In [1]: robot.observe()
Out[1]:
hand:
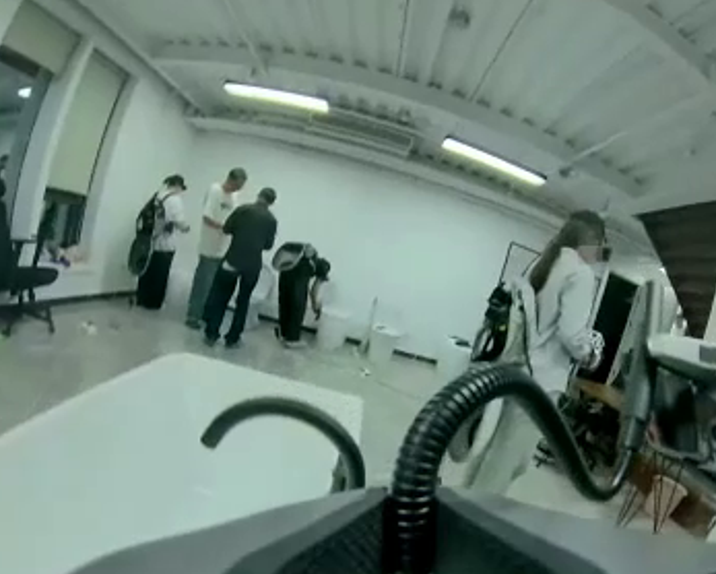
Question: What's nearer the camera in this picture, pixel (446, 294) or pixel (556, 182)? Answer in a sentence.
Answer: Of pixel (446, 294) and pixel (556, 182), the camera is closer to pixel (556, 182).

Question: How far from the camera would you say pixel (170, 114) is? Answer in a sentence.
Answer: The range from the camera to pixel (170, 114) is 3.6 metres.

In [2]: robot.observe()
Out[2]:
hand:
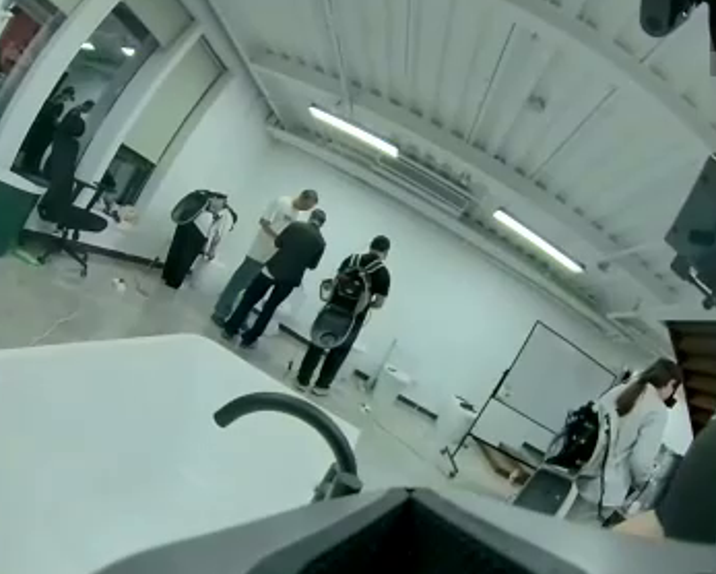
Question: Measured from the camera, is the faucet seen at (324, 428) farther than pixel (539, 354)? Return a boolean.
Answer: false

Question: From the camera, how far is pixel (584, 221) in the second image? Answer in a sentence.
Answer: Pixel (584, 221) in the second image sits 2.6 metres from the camera.

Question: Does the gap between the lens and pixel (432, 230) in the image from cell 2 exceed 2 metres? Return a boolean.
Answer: true

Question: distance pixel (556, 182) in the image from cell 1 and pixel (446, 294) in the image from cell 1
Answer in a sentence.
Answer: The estimated distance from pixel (446, 294) in the image from cell 1 to pixel (556, 182) in the image from cell 1 is 2.0 metres.

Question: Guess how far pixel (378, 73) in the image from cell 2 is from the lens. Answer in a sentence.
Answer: The distance between the lens and pixel (378, 73) in the image from cell 2 is 2.7 metres.

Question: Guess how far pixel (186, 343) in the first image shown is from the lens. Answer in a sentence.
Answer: The z-distance from the camera to pixel (186, 343) in the first image shown is 2.7 metres.

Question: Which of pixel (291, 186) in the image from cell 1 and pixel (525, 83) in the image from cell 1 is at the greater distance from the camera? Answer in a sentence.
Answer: Seen from the camera, of pixel (291, 186) in the image from cell 1 and pixel (525, 83) in the image from cell 1 the further one is pixel (291, 186) in the image from cell 1.

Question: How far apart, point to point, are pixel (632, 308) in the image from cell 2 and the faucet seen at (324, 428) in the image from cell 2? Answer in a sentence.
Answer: The faucet seen at (324, 428) in the image from cell 2 lies at a distance from pixel (632, 308) in the image from cell 2 of about 4.5 metres.

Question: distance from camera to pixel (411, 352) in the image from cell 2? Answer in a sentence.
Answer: By my estimate, pixel (411, 352) in the image from cell 2 is 4.1 metres from the camera.

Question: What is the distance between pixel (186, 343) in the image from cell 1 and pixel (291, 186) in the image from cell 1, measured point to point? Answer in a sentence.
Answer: The 3D distance between pixel (186, 343) in the image from cell 1 and pixel (291, 186) in the image from cell 1 comes to 2.5 metres.

